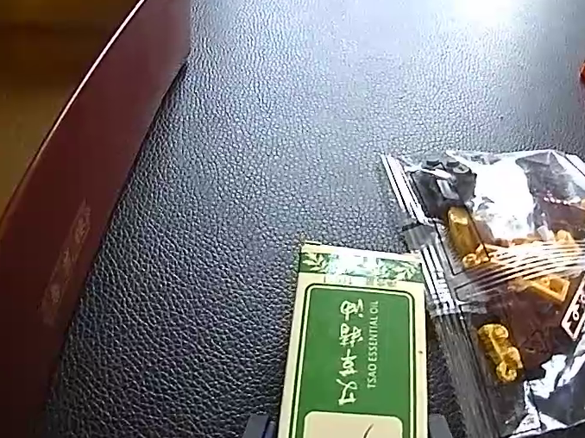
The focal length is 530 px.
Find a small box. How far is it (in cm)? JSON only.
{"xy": [354, 405], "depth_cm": 10.6}
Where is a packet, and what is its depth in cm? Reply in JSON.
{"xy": [540, 269], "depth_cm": 16.3}
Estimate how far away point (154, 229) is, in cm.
16.1
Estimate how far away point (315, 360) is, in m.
0.11
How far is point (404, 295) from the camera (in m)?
0.12
